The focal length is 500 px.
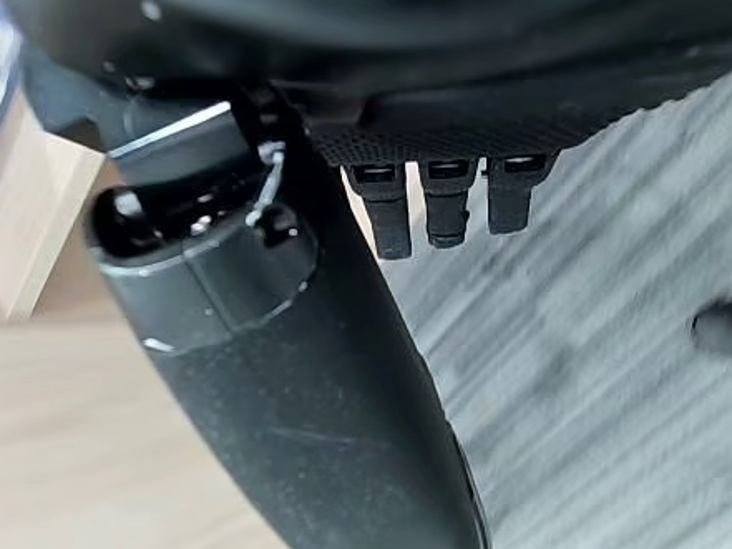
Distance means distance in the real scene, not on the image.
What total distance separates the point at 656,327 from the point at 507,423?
223 millimetres

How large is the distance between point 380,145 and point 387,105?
1.2 cm

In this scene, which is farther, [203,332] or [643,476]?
[643,476]

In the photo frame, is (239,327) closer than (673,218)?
Yes

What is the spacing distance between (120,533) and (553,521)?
498 mm

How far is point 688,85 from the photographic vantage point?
0.197 feet

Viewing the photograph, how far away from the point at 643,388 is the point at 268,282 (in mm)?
630

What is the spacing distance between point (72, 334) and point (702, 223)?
64.0cm

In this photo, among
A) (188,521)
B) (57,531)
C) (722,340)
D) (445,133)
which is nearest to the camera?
(445,133)

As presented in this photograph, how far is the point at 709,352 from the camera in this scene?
0.541m

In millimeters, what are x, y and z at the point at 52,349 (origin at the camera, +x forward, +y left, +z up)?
(430, 259, -62)

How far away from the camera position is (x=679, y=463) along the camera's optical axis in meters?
0.555

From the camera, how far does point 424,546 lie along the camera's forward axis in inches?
3.36

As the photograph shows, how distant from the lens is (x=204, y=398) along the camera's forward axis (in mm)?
67

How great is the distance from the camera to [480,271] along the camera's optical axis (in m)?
0.688

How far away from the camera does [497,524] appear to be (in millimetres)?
667

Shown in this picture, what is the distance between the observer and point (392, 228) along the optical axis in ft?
0.490

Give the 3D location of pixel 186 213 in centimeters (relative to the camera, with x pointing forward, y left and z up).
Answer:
(6.2, 2.2, 0.7)

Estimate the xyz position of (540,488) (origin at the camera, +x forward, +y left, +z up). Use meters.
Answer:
(0.638, -0.223, -0.276)

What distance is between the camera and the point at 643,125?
1.899 feet

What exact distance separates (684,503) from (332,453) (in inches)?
25.28

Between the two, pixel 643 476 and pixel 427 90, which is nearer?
pixel 427 90

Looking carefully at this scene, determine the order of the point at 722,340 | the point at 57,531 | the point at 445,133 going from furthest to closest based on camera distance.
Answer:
the point at 722,340, the point at 57,531, the point at 445,133
